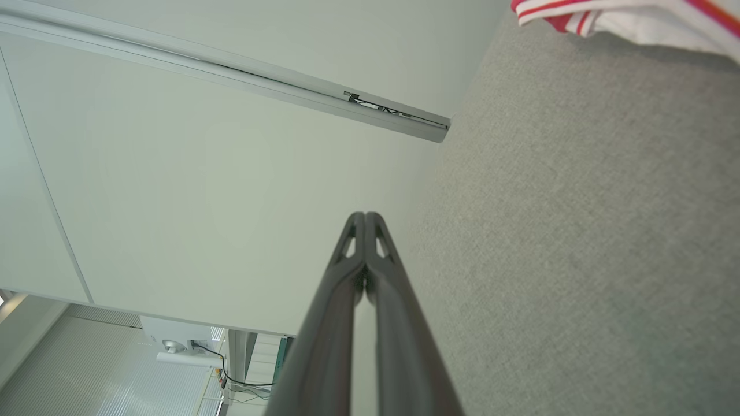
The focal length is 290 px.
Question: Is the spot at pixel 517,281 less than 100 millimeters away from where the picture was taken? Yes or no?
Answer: no

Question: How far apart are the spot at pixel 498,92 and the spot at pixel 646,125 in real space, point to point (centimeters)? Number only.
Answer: 16

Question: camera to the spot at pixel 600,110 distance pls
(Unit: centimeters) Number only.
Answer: 16

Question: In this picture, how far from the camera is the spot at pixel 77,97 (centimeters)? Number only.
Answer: 64

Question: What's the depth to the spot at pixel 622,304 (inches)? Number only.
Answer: 5

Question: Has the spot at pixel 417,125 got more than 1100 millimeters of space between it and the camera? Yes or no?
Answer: no

